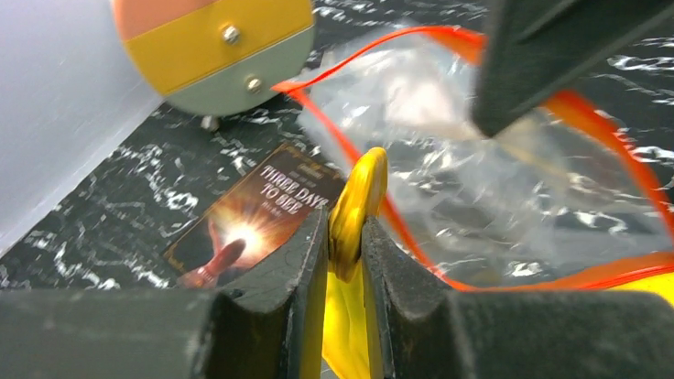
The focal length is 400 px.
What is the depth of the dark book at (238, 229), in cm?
44.6
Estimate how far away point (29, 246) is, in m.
0.503
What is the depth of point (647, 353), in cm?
3.0
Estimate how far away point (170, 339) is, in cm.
3.1
